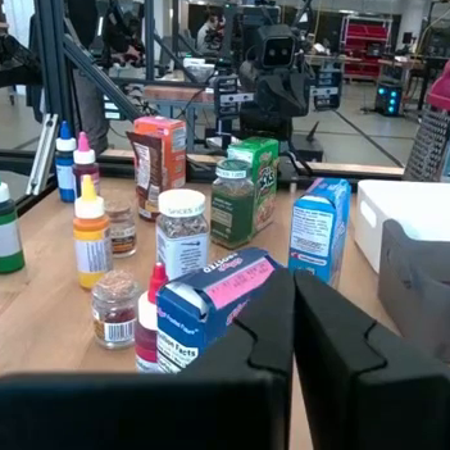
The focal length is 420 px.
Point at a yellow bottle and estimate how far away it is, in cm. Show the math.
Location: (91, 223)
Endpoints: (75, 233), (108, 230)
Size in pixels = √((108 - 75)² + (233 - 230)²) = 33 px
Physical size ≈ 3.1 cm
Distance = focal length · physical size / size in pixels = 420 · 3.1 / 33 = 39.5 cm
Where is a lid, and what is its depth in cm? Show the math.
Location: (182, 201)
Endpoints: (158, 203), (204, 203)
Size in pixels = 204 - 158 = 46 px
Physical size ≈ 4.3 cm
Distance = focal length · physical size / size in pixels = 420 · 4.3 / 46 = 39.3 cm
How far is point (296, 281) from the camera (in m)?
0.098
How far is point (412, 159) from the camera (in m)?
0.721
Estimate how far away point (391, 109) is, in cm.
457.8
